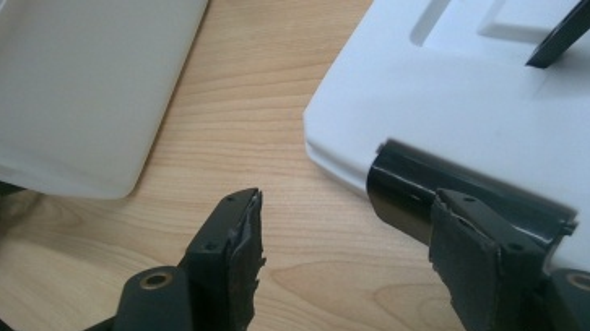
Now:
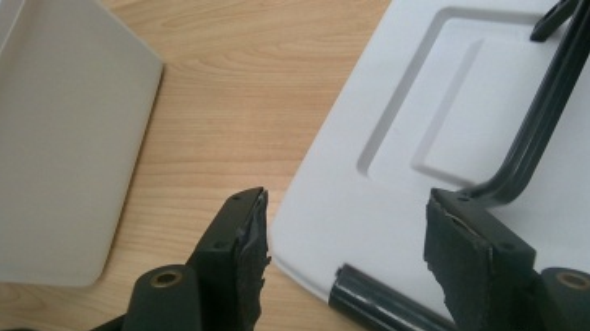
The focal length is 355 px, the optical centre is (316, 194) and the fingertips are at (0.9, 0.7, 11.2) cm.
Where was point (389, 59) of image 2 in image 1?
out of view
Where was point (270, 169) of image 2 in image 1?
[310, 74]
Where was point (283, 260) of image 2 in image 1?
[316, 144]
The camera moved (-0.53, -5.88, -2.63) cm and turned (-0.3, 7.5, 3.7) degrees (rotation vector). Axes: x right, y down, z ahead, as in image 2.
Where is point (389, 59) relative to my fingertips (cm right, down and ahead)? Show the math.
In image 1: out of view, so can't triangulate
Estimated depth ≈ 20.4 cm
Right of the camera = (x - centre x) × depth / focal length = (389 - 316) × 20.4 / 355 = 4.2 cm
Down from the camera = (y - centre y) × depth / focal length = (59 - 194) × 20.4 / 355 = -7.8 cm
Offset = (right, down, depth) - fingertips = (4.2, -7.8, 20.4) - (0.9, 0.7, 11.2) = (3.3, -8.5, 9.2) cm
Between the fingers? no
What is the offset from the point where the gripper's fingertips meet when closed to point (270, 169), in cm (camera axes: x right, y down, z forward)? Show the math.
In image 1: (310, 74)
Lens distortion: small
Without the rotation = (310, 74) rotated by (0.3, -7.5, -3.7) degrees = (255, 73)
Shift in y = 73 - 169 = -96 px
Pixels from centre = 73 - 194 = -121 px
Depth = (focal length × move down - pixels from centre × move ahead) / shift = (355 × (-5.88) - (-121) × (-2.63)) / (-96) = (-2087.4 - 318.23) / (-96) = -2405.63 / (-96) = 25.1 cm
Right of the camera = (x - centre x) × depth / focal length = (270 - 316) × 25.1 / 355 = -3.3 cm
Down from the camera = (y - centre y) × depth / focal length = (169 - 194) × 25.1 / 355 = -1.8 cm
Offset = (right, down, depth) - fingertips = (-3.3, -1.8, 25.1) - (0.9, 0.7, 11.2) = (-4.2, -2.5, 13.9) cm
Between the fingers? no
